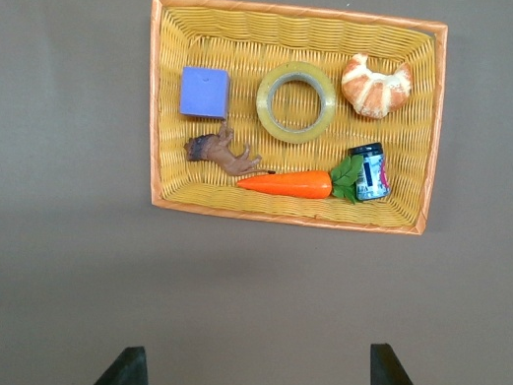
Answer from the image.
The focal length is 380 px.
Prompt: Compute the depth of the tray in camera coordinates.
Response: 0.495 meters

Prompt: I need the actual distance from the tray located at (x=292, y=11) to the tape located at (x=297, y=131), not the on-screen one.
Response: 0.160 meters

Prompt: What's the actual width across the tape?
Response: 0.116 meters

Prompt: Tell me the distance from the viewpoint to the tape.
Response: 0.565 meters

